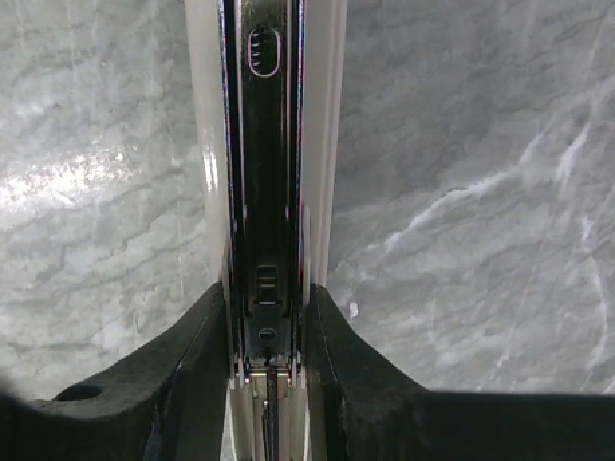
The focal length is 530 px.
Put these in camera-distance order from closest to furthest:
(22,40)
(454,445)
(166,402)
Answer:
(454,445)
(166,402)
(22,40)

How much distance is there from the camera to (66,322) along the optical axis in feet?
0.586

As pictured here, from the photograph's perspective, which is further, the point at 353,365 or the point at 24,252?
the point at 24,252

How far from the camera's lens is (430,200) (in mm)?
180

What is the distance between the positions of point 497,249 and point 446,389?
2.79 inches

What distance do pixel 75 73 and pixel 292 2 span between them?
0.248 ft

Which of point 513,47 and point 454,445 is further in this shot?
point 513,47

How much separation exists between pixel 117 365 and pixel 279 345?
53 millimetres

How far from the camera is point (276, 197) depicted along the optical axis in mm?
112

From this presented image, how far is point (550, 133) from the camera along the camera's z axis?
0.175 metres

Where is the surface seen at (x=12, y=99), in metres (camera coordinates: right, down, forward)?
(-0.080, -0.035, 0.139)

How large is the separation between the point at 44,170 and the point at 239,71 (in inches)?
3.27

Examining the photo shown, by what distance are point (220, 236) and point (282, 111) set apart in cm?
3.2

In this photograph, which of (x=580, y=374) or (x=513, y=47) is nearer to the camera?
(x=513, y=47)

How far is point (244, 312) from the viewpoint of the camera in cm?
12.7

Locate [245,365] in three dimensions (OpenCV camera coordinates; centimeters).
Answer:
(-1.6, 3.5, 13.6)

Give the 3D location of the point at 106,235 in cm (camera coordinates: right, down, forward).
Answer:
(-6.4, 0.1, 16.4)

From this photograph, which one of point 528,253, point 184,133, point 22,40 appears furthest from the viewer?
point 528,253

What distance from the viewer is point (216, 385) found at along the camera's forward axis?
105mm

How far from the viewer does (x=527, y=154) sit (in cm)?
17.8

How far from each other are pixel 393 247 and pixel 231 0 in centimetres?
11.4

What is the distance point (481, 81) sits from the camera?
0.528 feet

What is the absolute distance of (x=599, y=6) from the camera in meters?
0.156
